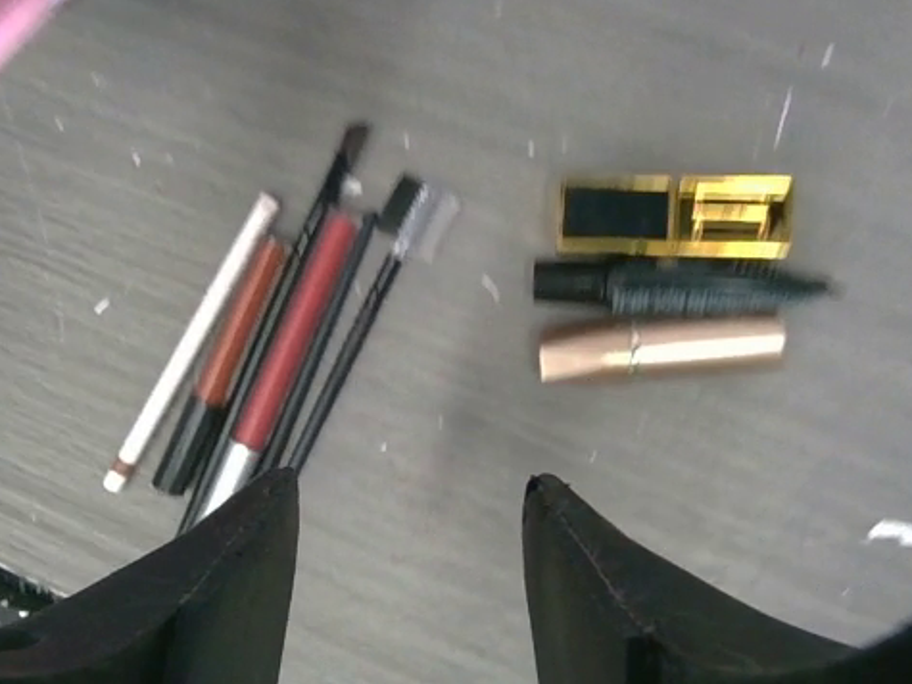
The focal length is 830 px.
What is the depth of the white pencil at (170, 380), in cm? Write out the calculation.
Real size ≈ 12.9 cm
Endpoints: (110, 491), (272, 197)
Apparent size = √((272 - 110)² + (491 - 197)²) = 336 px
Depth = focal length · real size / apparent size = 830 · 12.9 / 336 = 31.9 cm
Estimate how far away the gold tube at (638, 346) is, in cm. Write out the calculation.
Real size ≈ 7.9 cm
Endpoints: (540, 355), (783, 335)
Apparent size = √((783 - 540)² + (355 - 335)²) = 244 px
Depth = focal length · real size / apparent size = 830 · 7.9 / 244 = 26.9 cm
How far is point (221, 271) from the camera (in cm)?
30.9
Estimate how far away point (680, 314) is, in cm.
27.8
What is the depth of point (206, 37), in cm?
30.9
